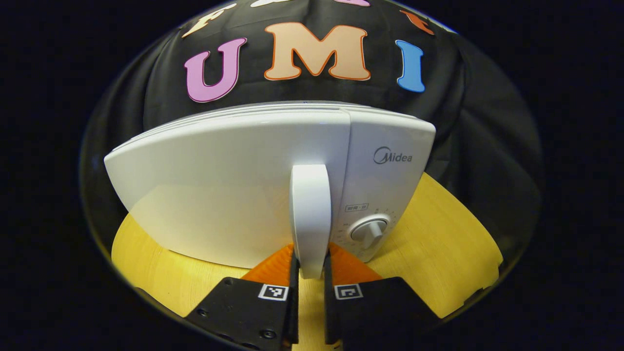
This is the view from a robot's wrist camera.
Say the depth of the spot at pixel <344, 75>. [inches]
Close to 15.2 in.
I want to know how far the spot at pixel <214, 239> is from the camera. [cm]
Approximately 13.8 cm.
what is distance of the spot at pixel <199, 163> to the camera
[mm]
Approximately 87 mm.
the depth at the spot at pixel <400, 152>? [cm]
I'd say 9.3 cm.
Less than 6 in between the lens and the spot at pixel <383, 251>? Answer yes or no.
No.
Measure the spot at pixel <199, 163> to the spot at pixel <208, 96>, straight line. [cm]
Just about 57.4 cm.
